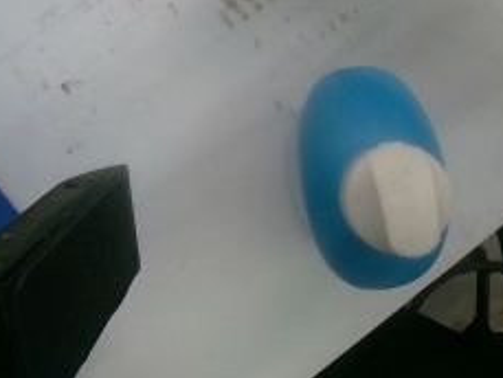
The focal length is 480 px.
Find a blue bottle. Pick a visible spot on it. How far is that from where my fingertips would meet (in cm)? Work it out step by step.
Where the fingertips would meet: pixel (339, 186), depth: about 11.4 cm
Blue bottle: pixel (374, 176), depth: about 13.8 cm
Ahead = object depth - fingertip depth = 13.8 - 11.4 = 2.4 cm
Right of the fingertips: about 1.2 cm
Down from the fingertips: about -0.1 cm
Total distance = sqrt(ahead^2 + right^2 + down^2) = sqrt(2.4^2 + 1.2^2 + (-0.1)^2) = 2.7 cm
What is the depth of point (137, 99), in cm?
32.5
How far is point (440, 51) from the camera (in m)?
0.340
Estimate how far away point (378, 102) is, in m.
0.165
